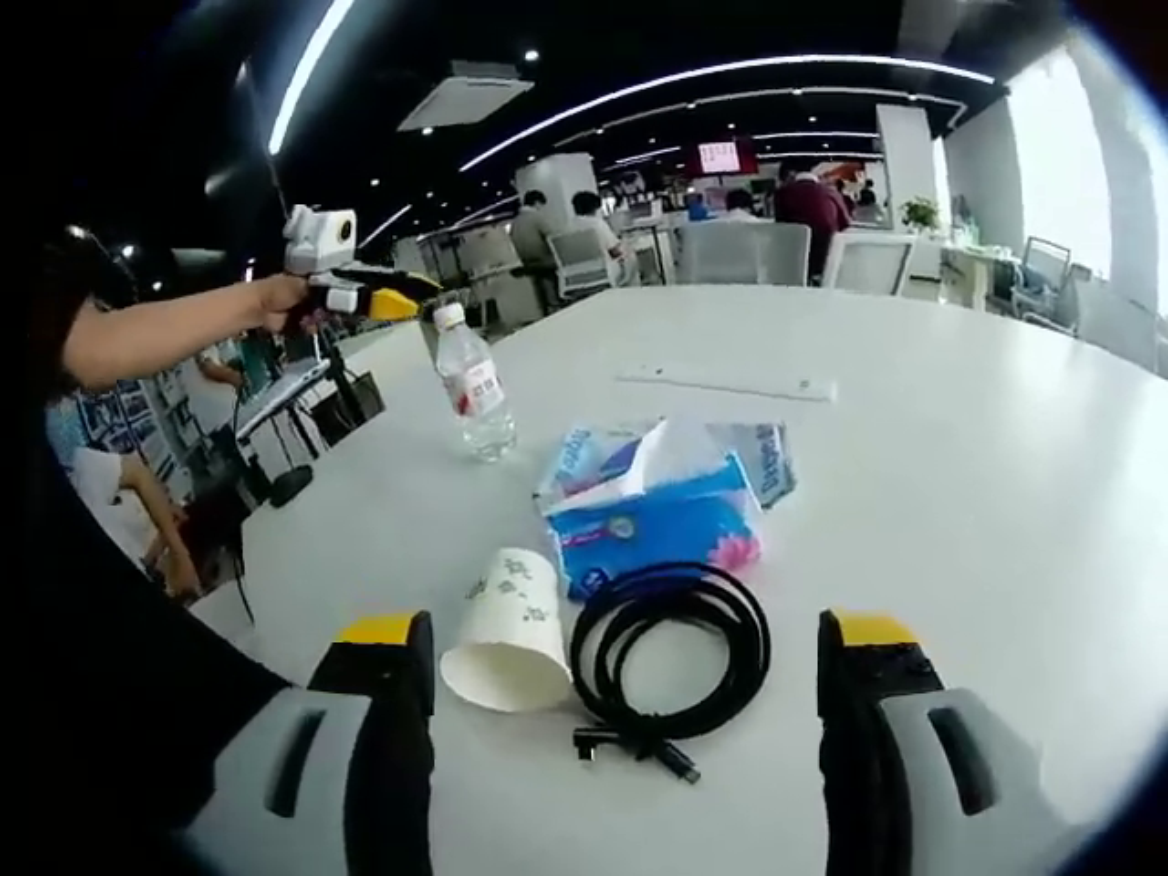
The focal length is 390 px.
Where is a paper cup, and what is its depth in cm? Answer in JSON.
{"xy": [504, 665], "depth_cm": 16.8}
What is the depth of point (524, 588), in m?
0.203
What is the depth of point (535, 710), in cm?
18.7
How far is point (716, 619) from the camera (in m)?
0.211
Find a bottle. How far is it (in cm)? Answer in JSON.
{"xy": [464, 364], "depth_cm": 36.9}
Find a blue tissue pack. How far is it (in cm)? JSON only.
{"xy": [663, 491], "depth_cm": 24.8}
